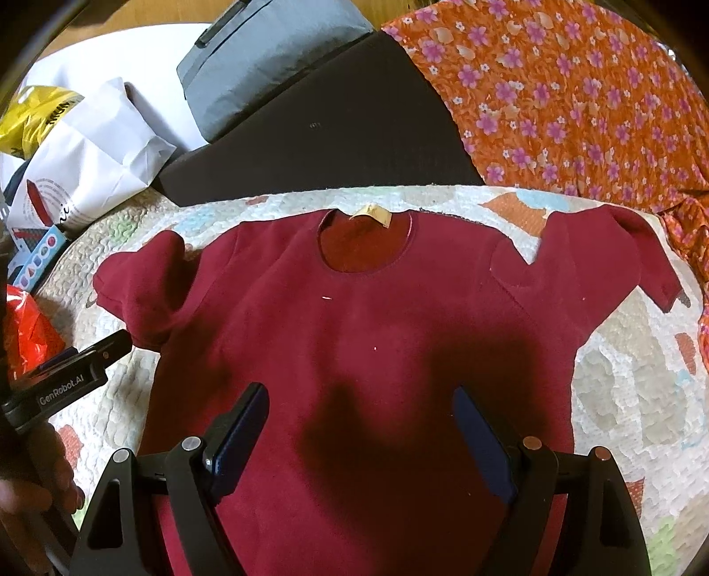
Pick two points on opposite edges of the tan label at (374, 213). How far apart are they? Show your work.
True span ≈ 3.5 cm
Opposite edges: (360, 209), (391, 219)
Apparent span = √((391 - 360)² + (219 - 209)²) = 33 px
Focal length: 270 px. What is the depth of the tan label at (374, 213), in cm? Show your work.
Depth = focal length · true span / apparent span = 270 · 3.5 / 33 = 28.6 cm
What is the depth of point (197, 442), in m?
0.069
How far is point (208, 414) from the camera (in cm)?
18.1
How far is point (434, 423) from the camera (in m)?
0.156
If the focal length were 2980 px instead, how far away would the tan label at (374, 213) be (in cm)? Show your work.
Depth = focal length · true span / apparent span = 2980 · 3.5 / 33 = 316.1 cm
